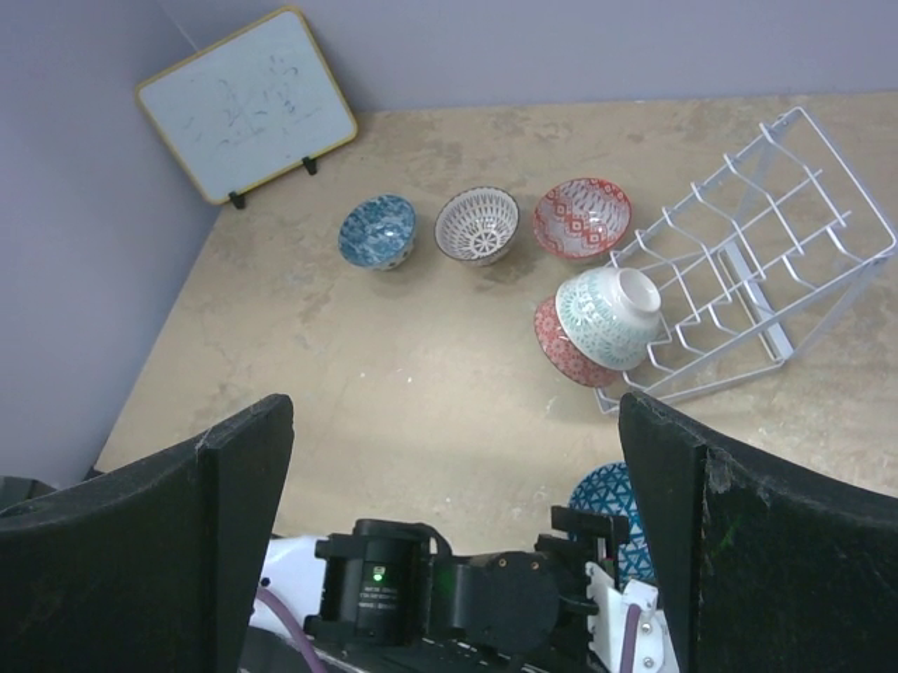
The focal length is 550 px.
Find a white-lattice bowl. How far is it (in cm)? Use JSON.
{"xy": [474, 230], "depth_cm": 75.9}
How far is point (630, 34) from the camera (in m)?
0.705
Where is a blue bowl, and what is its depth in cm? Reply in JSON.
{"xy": [379, 230], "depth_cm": 81.3}
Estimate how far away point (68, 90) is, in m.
0.777
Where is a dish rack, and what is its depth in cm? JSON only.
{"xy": [772, 297], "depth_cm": 61.1}
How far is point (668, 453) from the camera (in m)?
0.114
